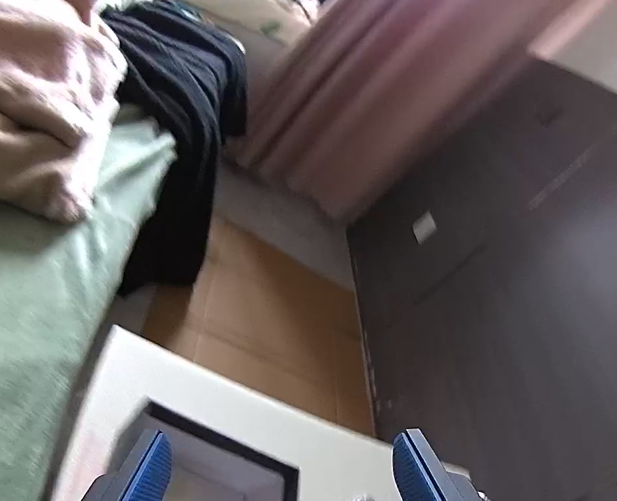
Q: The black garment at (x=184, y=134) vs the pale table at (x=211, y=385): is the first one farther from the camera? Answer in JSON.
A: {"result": true}
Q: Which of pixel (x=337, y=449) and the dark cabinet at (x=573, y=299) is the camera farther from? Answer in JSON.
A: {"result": "dark cabinet at (x=573, y=299)"}
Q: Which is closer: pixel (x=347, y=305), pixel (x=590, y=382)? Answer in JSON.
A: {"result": "pixel (x=590, y=382)"}
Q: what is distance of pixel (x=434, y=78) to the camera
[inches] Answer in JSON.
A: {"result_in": 54.5}
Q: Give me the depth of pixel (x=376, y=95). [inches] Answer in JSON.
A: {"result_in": 56.3}
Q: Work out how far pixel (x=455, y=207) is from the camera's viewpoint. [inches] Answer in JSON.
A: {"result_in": 50.9}
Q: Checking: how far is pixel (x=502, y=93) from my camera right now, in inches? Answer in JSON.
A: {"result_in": 54.0}
